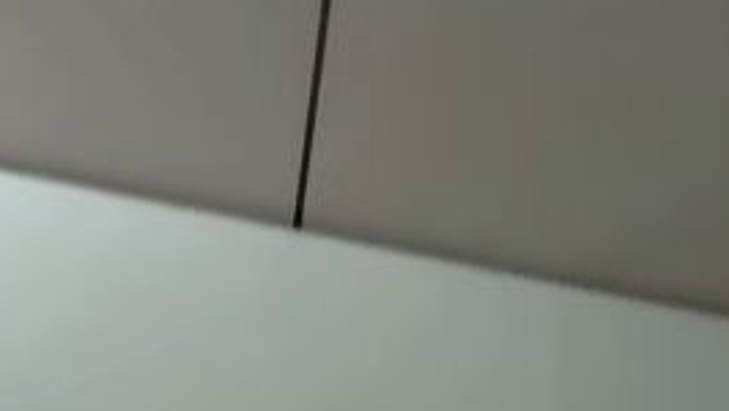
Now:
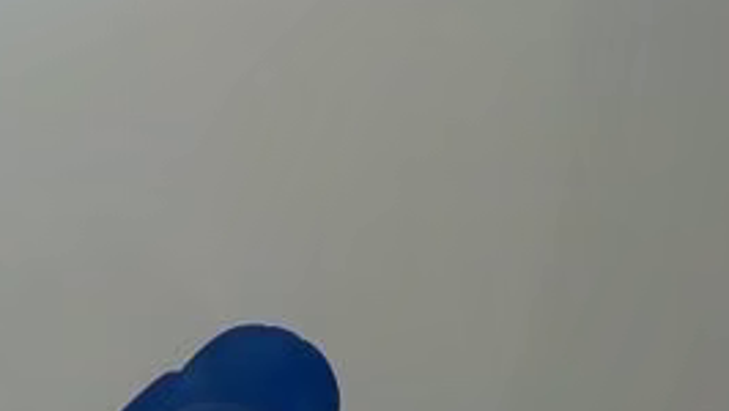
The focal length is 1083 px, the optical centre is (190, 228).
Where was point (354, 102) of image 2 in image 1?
out of view
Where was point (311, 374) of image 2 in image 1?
out of view
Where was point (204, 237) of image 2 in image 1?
out of view
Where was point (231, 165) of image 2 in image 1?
out of view
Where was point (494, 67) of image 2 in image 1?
out of view
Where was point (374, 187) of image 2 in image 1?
out of view
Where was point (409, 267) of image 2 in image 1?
out of view
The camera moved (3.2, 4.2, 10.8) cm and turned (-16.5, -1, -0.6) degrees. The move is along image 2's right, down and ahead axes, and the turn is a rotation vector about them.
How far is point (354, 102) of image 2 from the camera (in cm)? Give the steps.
Match in image 1: out of view, so can't triangulate
Estimated depth ≈ 28.2 cm
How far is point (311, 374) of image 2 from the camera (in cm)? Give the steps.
Match in image 1: out of view, so can't triangulate
Estimated depth ≈ 16.7 cm
